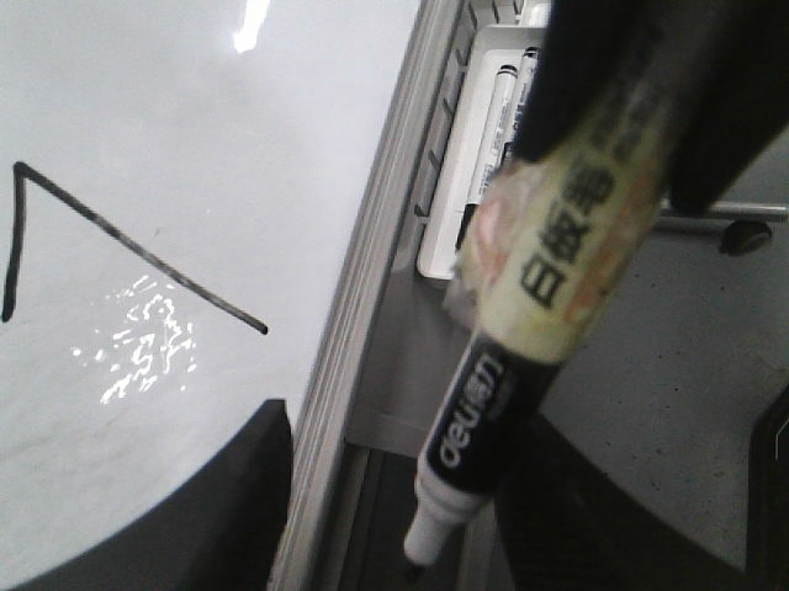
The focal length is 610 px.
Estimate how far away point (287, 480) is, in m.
0.110
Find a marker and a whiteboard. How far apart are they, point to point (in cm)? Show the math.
Marker: at (544, 264), depth: about 8.4 cm
Whiteboard: at (226, 159), depth: about 22.7 cm
Difference in the image plane: about 9.3 cm
Depth difference = 22.7 - 8.4 = 14.3 cm
Total distance = sqrt(difference in the image plane^2 + depth difference^2) = sqrt(9.3^2 + 14.3^2) = 17.1 cm
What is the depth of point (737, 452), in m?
0.899
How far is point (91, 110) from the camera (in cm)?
20.7
